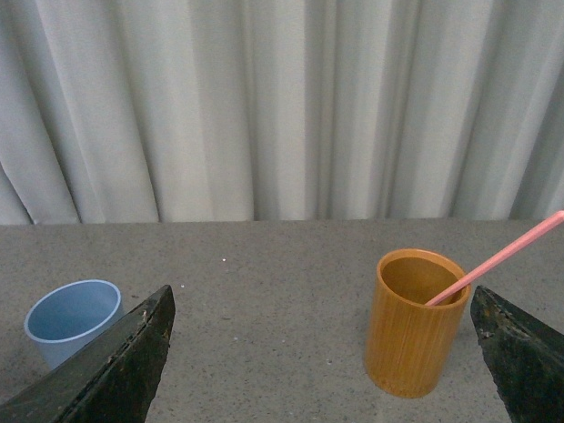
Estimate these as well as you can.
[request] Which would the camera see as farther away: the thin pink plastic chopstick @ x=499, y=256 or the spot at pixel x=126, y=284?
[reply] the spot at pixel x=126, y=284
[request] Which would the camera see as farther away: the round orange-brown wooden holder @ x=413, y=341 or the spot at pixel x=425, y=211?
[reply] the spot at pixel x=425, y=211
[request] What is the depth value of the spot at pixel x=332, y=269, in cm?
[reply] ~53.8 centimetres
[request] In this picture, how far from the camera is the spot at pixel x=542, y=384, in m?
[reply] ~0.074 metres
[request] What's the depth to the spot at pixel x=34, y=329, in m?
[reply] ~0.316 metres
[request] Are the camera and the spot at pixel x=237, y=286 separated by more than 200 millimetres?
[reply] yes
